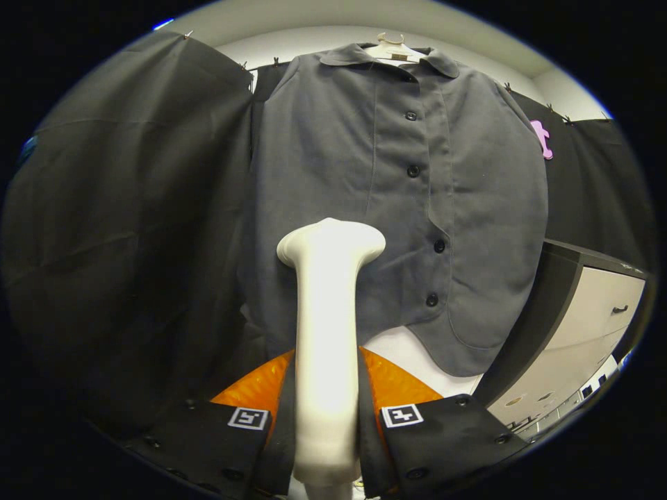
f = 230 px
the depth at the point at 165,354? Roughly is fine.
Approx. 22 inches
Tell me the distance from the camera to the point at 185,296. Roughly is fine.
Approx. 27 inches
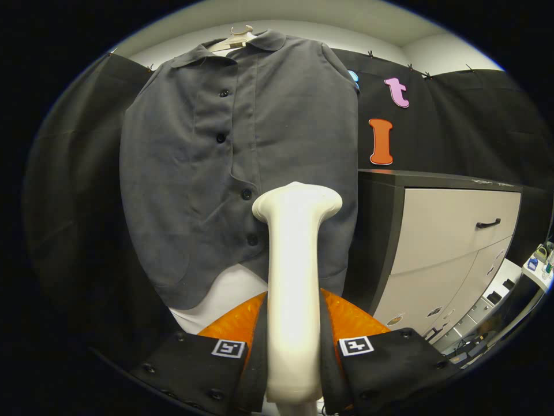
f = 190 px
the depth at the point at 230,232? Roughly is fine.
Approx. 11 inches
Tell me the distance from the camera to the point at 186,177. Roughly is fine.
Approx. 11 inches
